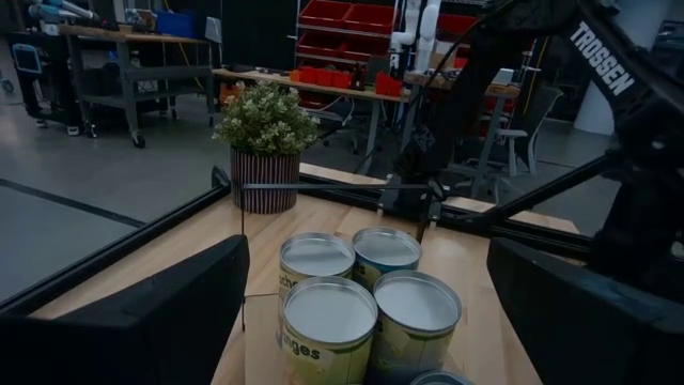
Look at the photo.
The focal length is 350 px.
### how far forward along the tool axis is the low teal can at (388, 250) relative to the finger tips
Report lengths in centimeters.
19.8

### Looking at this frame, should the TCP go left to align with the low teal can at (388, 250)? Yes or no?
No

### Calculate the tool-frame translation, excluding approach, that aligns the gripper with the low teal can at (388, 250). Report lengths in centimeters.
3.1 to the right / 10.8 down

